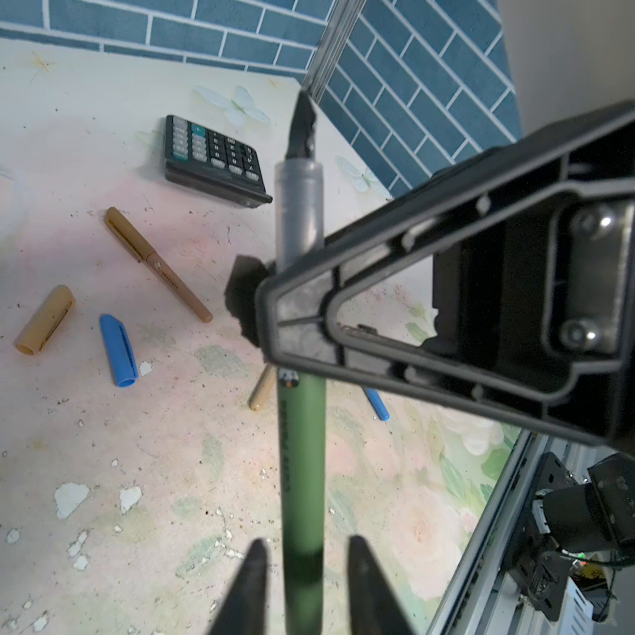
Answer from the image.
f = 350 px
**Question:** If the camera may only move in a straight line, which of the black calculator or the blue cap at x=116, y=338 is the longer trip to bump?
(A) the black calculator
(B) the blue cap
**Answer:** A

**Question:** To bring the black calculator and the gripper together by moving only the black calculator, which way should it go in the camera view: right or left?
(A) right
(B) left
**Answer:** A

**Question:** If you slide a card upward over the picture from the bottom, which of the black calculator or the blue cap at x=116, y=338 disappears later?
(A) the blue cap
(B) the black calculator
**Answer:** B

